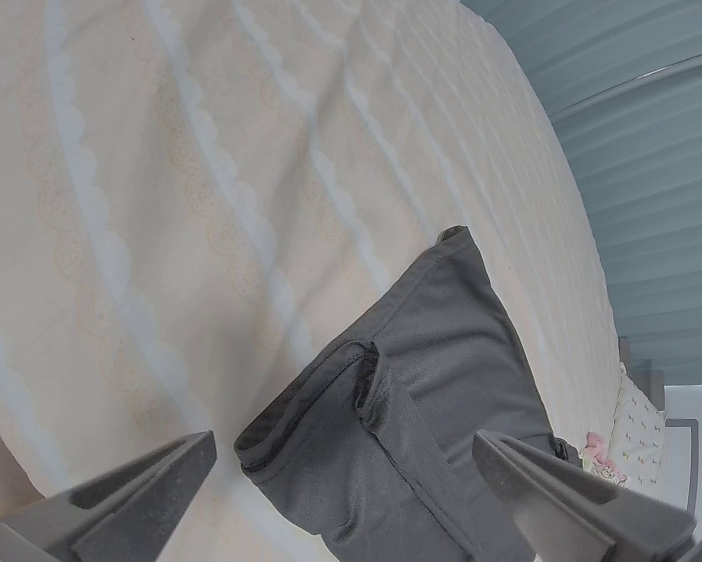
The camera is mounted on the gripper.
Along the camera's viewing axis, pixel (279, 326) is 15cm out.
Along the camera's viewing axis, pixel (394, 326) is 20cm out.
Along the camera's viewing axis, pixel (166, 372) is 11cm out.
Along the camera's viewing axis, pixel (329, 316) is 17cm out.
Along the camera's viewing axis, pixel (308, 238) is 17cm out.
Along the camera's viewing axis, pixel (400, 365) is 19cm out.
